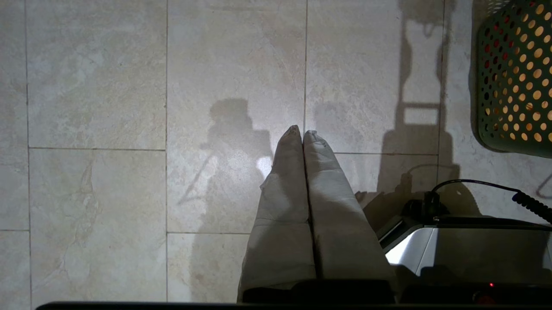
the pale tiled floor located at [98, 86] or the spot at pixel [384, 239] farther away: the pale tiled floor located at [98, 86]
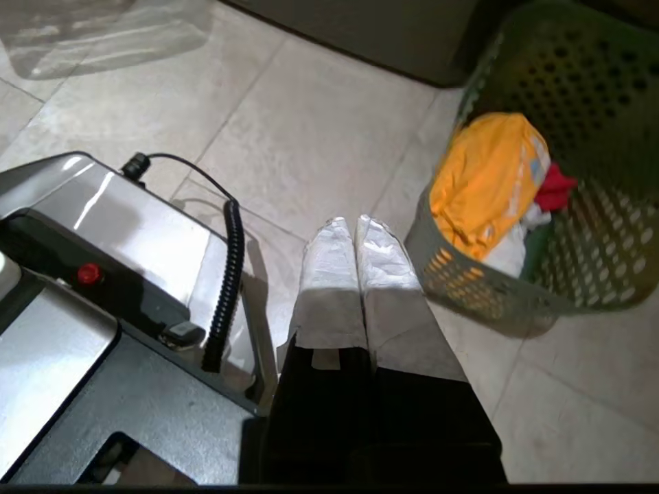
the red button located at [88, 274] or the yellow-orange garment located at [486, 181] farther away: the yellow-orange garment
